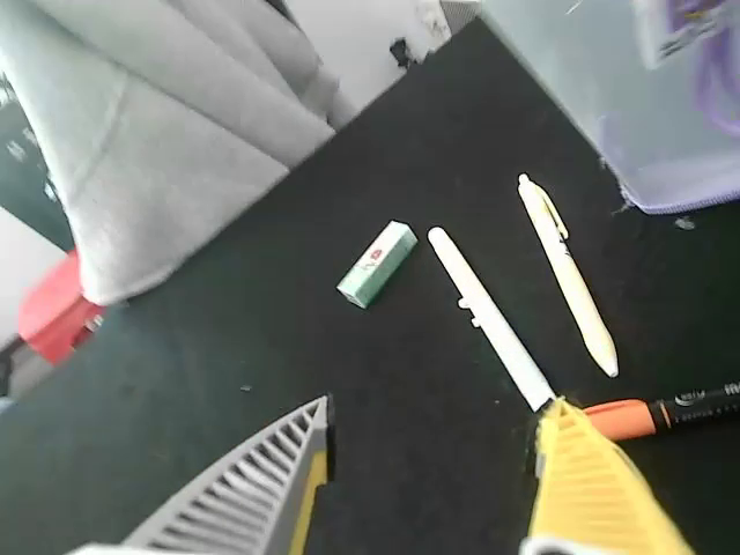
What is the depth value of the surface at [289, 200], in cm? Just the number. 43.6
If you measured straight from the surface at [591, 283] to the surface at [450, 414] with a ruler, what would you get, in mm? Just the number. 96
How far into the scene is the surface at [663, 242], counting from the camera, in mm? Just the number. 260
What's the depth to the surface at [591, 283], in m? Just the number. 0.265
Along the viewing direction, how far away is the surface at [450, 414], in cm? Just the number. 25.9
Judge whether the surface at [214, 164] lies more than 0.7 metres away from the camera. no
